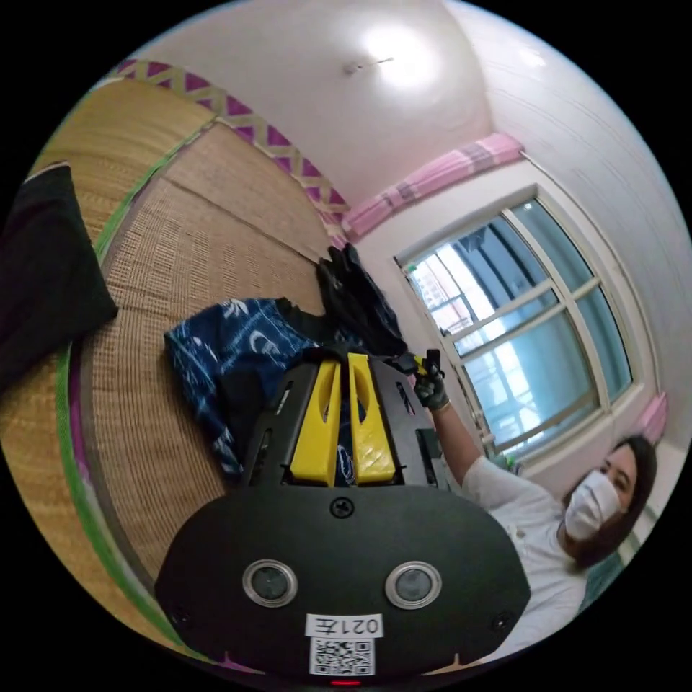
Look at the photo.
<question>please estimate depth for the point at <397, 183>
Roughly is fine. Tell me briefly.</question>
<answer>The camera is 1.9 metres from the point at <397, 183>.</answer>
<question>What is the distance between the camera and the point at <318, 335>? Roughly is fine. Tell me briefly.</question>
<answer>Its depth is about 0.6 metres.</answer>
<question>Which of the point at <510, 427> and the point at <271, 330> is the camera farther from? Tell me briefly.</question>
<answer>Probably the point at <510, 427>.</answer>
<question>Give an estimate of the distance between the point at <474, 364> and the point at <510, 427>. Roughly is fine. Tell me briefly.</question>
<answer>The distance is about 0.7 metres.</answer>
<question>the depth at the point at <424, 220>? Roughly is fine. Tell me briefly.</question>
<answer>Its depth is about 1.9 metres.</answer>
